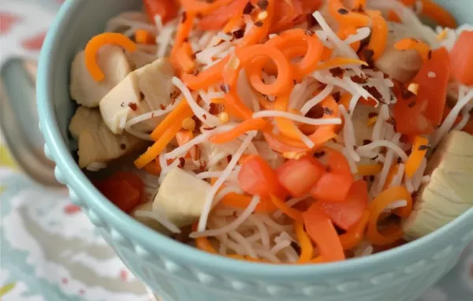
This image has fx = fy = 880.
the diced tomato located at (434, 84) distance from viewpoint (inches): 10.5
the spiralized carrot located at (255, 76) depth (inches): 10.1
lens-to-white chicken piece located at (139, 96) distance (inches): 10.5
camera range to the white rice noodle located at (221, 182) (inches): 9.9
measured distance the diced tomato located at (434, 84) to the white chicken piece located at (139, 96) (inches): 3.5
